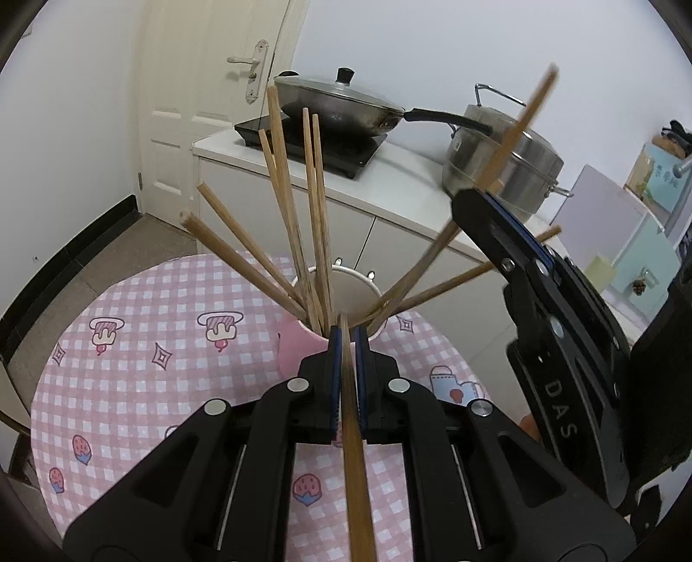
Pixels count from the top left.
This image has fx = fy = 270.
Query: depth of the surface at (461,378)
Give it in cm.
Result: approx. 30.3 cm
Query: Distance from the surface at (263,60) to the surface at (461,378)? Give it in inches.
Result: approx. 41.3 in
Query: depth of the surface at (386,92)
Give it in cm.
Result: approx. 71.1 cm
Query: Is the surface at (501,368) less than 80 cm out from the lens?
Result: yes
